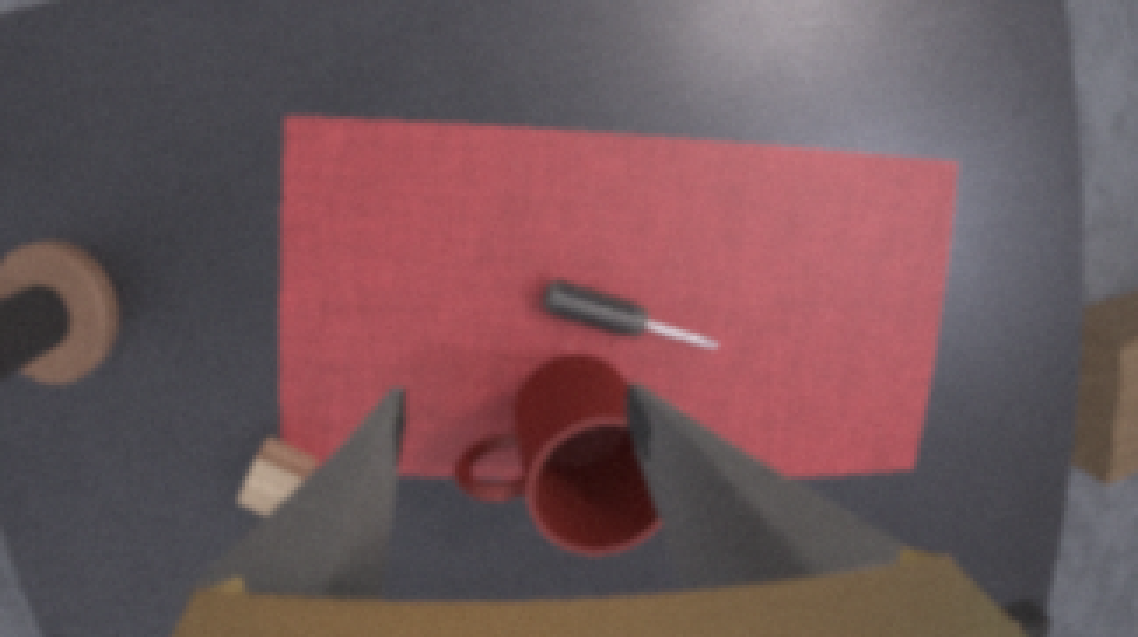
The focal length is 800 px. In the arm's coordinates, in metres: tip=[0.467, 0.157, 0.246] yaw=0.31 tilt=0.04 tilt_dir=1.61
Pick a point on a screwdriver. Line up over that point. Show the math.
Screwdriver: pixel (604, 313)
Going straight down, the gripper lands at: (479, 222)
Error right in the image ≈ 0.070 m
Error up in the image ≈ -0.050 m
Image right, in the arm's axes = (cos(yaw), sin(yaw)) = (cos(0.31), sin(0.31)) = (0.952, 0.305)
Image up, in the arm's axes = (-sin(yaw), cos(yaw)) = (-0.305, 0.952)
Move = error right × image right + error up × image up = 0.070 × (0.952, 0.305) + (-0.050) × (-0.305, 0.952) = (0.082, -0.026) m
Goal = tip + move = (0.467, 0.157) + (0.082, -0.026) = (0.549, 0.131) m
Distance to move = √(0.082² + (-0.026)²) = 0.086 m
Already lined up (within 0.02 m)? 0.086 ≥ 0.02, so no
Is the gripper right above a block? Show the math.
Block: pixel (274, 474)
Going straight down, the gripper lands at: (479, 222)
Error right in the image ≈ -0.122 m
Error up in the image ≈ -0.146 m
Image right, in the arm's axes = (cos(yaw), sin(yaw)) = (cos(0.31), sin(0.31)) = (0.952, 0.305)
Image up, in the arm's axes = (-sin(yaw), cos(yaw)) = (-0.305, 0.952)
Move = error right × image right + error up × image up = -0.122 × (0.952, 0.305) + (-0.146) × (-0.305, 0.952) = (-0.072, -0.176) m
Goal = tip + move = (0.467, 0.157) + (-0.072, -0.176) = (0.395, -0.019) m
Distance to move = √((-0.072)² + (-0.176)²) = 0.190 m
Lined up (within 0.02 m)? 0.190 ≥ 0.02, so no
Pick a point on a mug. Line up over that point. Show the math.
Mug: pixel (583, 467)
Going straight down, the gripper lands at: (479, 222)
Error right in the image ≈ 0.063 m
Error up in the image ≈ -0.153 m
Image right, in the arm's axes = (cos(yaw), sin(yaw)) = (cos(0.31), sin(0.31)) = (0.952, 0.305)
Image up, in the arm's axes = (-sin(yaw), cos(yaw)) = (-0.305, 0.952)
Move = error right × image right + error up × image up = 0.063 × (0.952, 0.305) + (-0.153) × (-0.305, 0.952) = (0.107, -0.126) m
Goal = tip + move = (0.467, 0.157) + (0.107, -0.126) = (0.574, 0.031) m
Distance to move = √(0.107² + (-0.126)²) = 0.165 m
Already lined up (within 0.02 m)? 0.165 ≥ 0.02, so no
